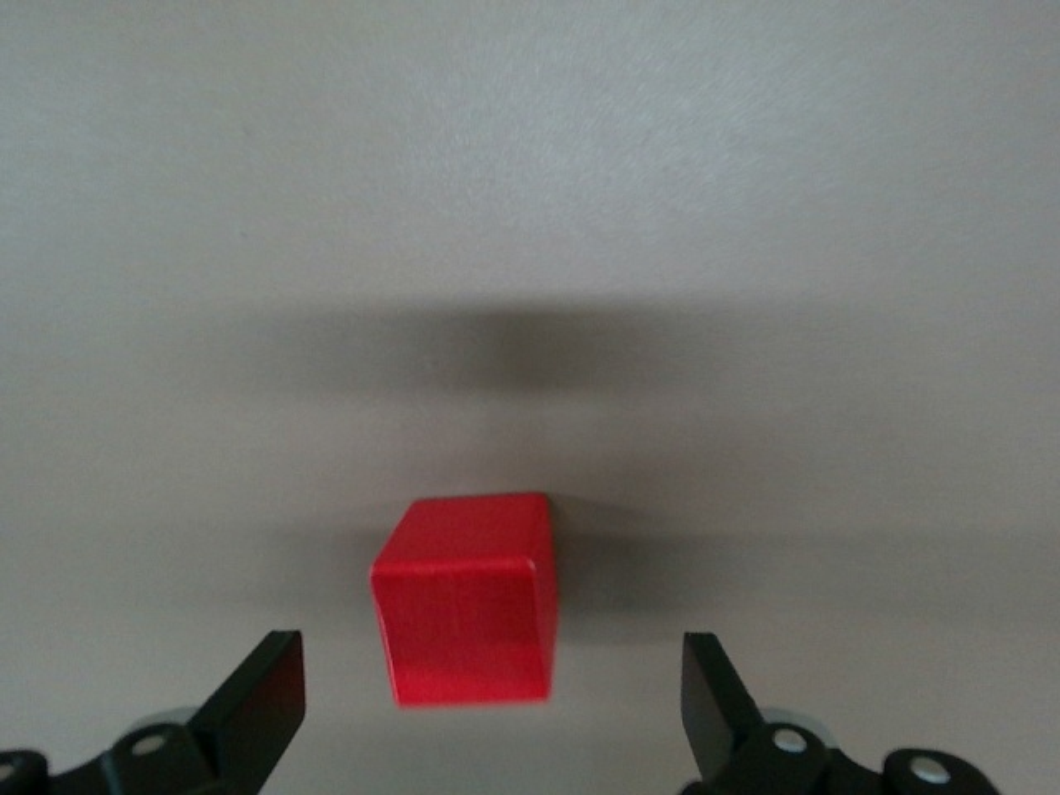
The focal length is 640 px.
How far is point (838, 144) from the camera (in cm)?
19.0
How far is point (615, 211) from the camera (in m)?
0.199
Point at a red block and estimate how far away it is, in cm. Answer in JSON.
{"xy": [467, 600], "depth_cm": 18.4}
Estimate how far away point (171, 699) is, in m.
0.259
